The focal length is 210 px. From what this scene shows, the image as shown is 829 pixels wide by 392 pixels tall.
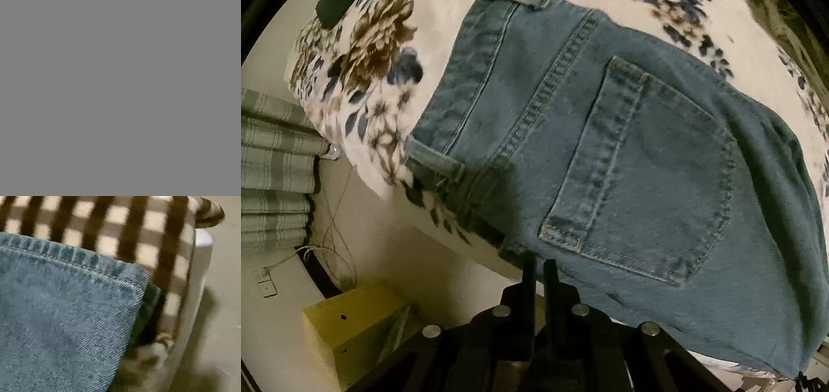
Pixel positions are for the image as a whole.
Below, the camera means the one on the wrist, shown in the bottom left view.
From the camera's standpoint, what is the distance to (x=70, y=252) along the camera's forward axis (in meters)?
0.154

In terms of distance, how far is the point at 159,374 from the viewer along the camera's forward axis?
0.643 feet

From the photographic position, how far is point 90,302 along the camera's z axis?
0.144 metres

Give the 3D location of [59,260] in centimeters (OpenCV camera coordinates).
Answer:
(-4.5, -2.7, 15.5)

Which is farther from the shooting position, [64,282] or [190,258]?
[190,258]

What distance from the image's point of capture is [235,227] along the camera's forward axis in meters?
0.726

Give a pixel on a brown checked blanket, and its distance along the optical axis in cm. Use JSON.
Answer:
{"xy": [86, 203], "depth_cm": 20.0}

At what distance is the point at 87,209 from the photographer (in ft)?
0.654

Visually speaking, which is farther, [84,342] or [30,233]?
[30,233]

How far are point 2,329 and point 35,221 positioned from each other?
0.383 feet

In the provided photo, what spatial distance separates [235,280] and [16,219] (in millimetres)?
734

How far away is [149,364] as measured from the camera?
0.189 m

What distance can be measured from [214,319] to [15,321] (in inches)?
27.08

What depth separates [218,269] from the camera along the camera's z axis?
2.350ft

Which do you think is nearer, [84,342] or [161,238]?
[84,342]

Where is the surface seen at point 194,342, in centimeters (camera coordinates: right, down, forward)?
(26.4, 15.7, 69.4)

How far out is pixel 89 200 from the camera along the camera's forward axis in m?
0.201

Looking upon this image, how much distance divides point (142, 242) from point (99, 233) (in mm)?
41
